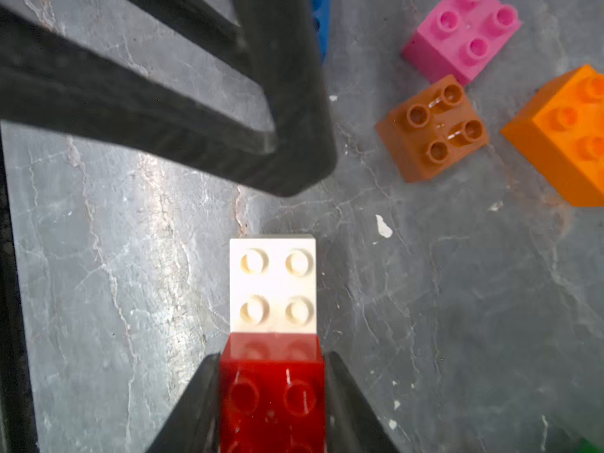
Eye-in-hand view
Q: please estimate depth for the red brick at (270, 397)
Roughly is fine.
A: 9 cm.
